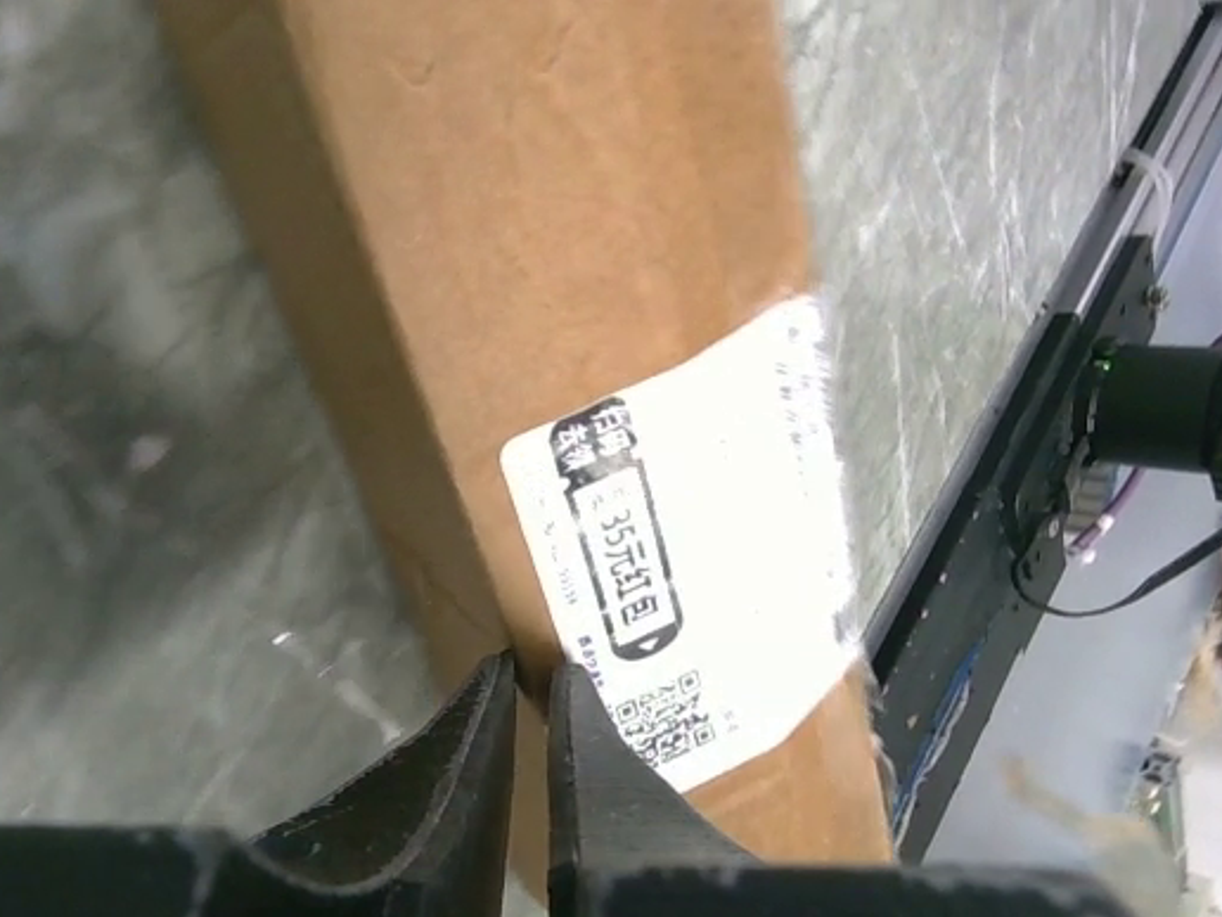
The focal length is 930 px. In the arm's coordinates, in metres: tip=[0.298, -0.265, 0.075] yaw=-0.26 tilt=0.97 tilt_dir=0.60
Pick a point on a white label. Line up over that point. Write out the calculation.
White label: at (678, 505)
Spot straight below the gripper: (322, 606)
Error right in the picture ≈ 0.019 m
Error up in the picture ≈ 0.028 m
Picture right, in the arm's axes = (cos(yaw), sin(yaw)) = (cos(-0.26), sin(-0.26)) = (0.966, -0.257)
Picture up, in the arm's axes = (-sin(yaw), cos(yaw)) = (0.257, 0.966)
Move = error right × picture right + error up × picture up = 0.019 × (0.966, -0.257) + 0.028 × (0.257, 0.966) = (0.026, 0.022) m
Target = tip + move = (0.298, -0.265) + (0.026, 0.022) = (0.324, -0.243) m
Distance to move = √(0.026² + 0.022²) = 0.034 m
Lined up before the move (within 0.02 m)? 0.034 ≥ 0.02, so no
